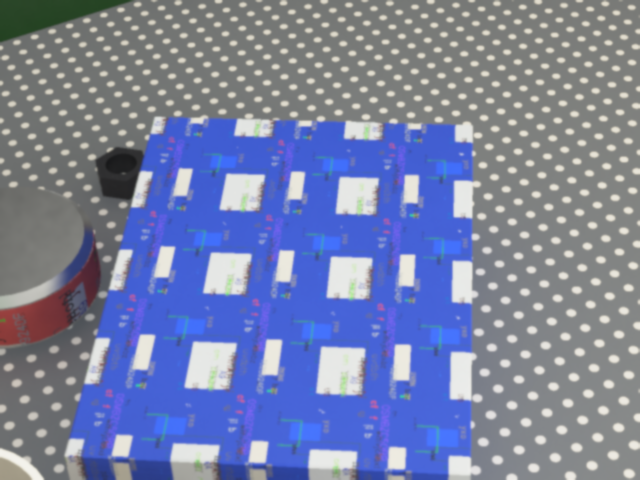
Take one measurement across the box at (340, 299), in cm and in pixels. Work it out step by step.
Real size ~ 15.6 cm
Endpoints: (106, 298), (471, 300)
Apparent size = sqrt((471 - 106)**2 + (300 - 298)**2) = 365 px
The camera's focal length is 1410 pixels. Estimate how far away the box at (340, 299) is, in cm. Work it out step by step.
Distance from the camera = focal length * real size / apparent size = 1410 * 15.6 / 365 = 60.3 cm
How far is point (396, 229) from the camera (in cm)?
63.4
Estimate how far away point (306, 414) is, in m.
0.558
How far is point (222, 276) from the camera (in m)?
0.615
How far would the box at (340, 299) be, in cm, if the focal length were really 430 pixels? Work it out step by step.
Distance from the camera = focal length * real size / apparent size = 430 * 15.6 / 365 = 18.4 cm
